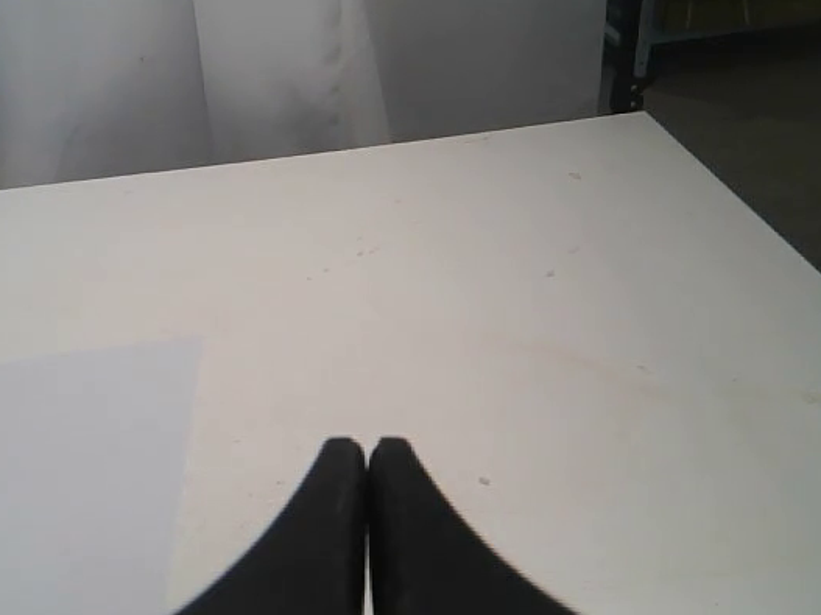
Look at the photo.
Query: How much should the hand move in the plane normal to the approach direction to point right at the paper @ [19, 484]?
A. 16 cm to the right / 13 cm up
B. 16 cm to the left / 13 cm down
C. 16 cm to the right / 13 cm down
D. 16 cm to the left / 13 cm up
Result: B. 16 cm to the left / 13 cm down
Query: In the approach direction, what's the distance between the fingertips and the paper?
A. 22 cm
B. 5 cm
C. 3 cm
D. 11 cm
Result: A. 22 cm
